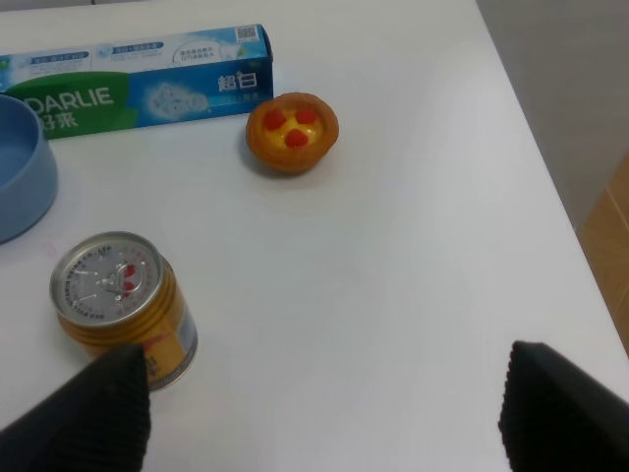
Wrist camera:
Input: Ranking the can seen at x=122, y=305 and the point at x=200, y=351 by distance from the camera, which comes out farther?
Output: That would be the point at x=200, y=351.
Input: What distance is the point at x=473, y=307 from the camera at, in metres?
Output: Estimated at 0.413 metres.
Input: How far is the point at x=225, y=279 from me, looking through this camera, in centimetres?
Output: The camera is 42.1 centimetres from the point at x=225, y=279.
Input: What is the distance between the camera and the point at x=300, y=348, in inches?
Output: 15.3 inches from the camera.
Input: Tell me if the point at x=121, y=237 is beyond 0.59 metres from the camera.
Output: No.
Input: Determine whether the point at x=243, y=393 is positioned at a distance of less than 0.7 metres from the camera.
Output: Yes.
